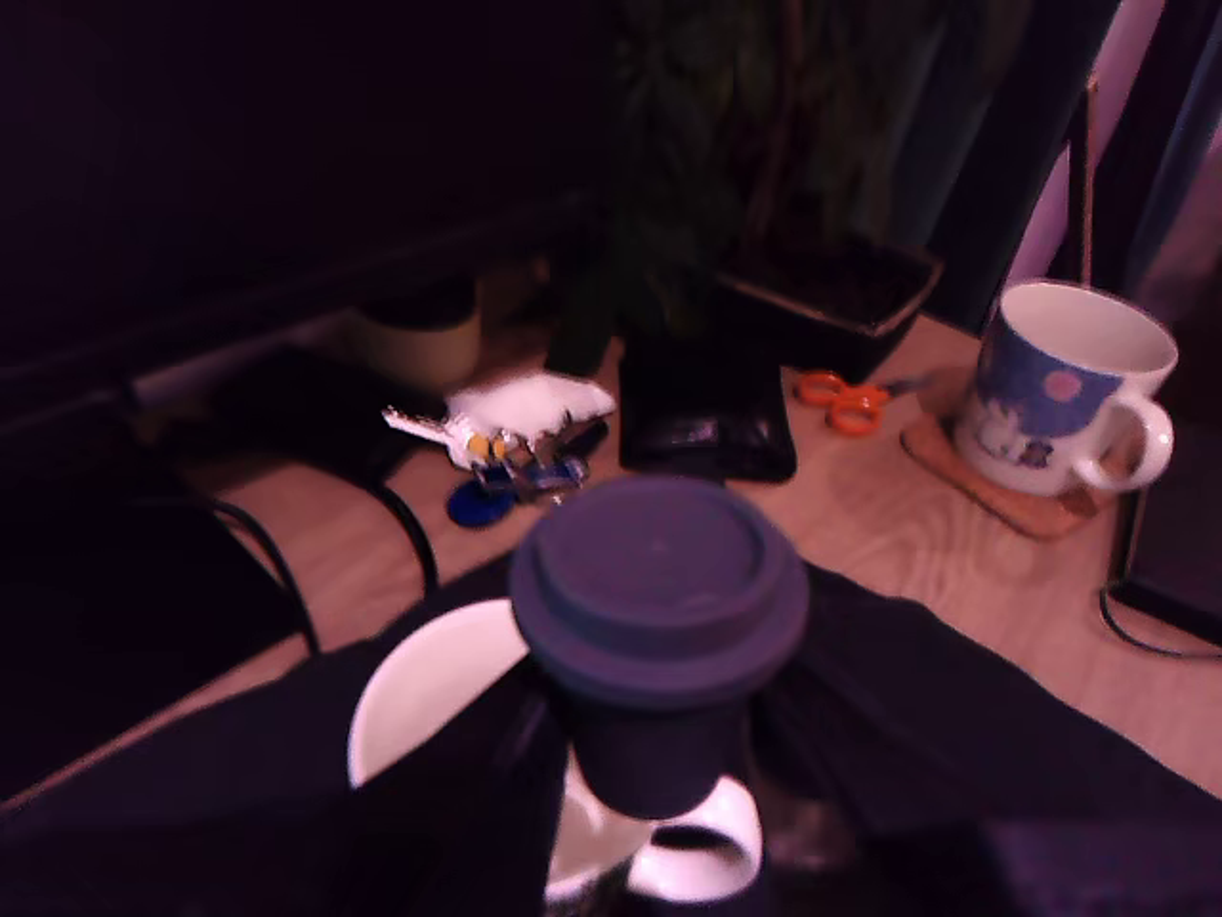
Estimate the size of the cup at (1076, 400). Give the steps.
Real size ≈ 10.4 cm
Edge pixels: (1045, 494), (1110, 298)
Size in pixels = √((1110 − 1045)² + (494 − 298)²) = 206 px
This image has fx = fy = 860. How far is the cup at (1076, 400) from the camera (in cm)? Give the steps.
Depth = focal length × real size / size in pixels = 860 × 10.4 / 206 = 43.4 cm
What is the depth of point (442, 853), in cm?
7.1
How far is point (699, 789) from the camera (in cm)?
11.5
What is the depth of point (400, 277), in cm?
32.1
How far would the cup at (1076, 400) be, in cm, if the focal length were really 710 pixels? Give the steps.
Depth = focal length × real size / size in pixels = 710 × 10.4 / 206 = 35.8 cm
